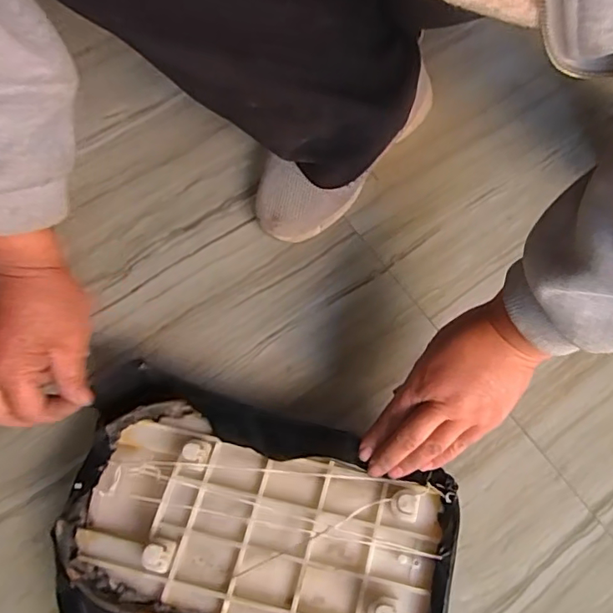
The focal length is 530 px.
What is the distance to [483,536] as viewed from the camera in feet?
1.319

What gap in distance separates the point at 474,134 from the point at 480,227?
12.1 cm

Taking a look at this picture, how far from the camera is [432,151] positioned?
567 mm

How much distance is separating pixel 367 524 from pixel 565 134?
0.445 metres

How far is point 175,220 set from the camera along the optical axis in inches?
22.53

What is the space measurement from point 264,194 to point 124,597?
1.179 ft

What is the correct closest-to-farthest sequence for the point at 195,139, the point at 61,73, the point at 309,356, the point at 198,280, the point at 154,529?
the point at 61,73 → the point at 154,529 → the point at 309,356 → the point at 198,280 → the point at 195,139

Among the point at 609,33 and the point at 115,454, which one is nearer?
the point at 609,33

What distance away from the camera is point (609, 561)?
38.1 centimetres

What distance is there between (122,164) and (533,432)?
50.3cm

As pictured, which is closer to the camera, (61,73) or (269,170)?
(61,73)

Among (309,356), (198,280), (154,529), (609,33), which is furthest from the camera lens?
(198,280)

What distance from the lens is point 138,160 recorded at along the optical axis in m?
0.615

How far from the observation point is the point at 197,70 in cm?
33.3

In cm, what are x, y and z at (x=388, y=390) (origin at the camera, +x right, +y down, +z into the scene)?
(7.4, 7.5, 46.2)

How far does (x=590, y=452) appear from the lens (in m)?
0.412

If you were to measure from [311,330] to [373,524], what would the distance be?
185mm

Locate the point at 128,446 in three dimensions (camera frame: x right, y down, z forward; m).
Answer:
(-0.140, 0.113, 0.438)

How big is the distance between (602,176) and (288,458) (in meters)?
0.296

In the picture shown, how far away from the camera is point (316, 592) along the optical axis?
372 mm

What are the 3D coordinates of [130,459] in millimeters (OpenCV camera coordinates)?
(-137, 122, 434)

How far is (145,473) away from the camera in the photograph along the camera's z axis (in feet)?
1.389

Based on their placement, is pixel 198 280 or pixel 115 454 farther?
pixel 198 280
